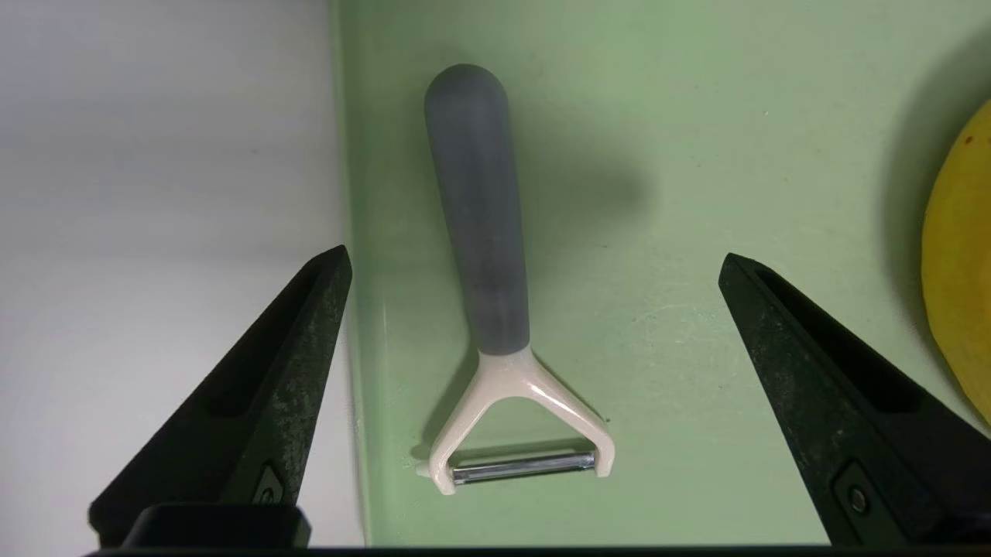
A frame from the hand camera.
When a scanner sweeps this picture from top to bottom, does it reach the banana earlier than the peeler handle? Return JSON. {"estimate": "no"}
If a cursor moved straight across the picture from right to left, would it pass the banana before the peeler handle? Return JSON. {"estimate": "yes"}
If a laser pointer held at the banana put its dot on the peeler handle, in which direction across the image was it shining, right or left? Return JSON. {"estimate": "left"}
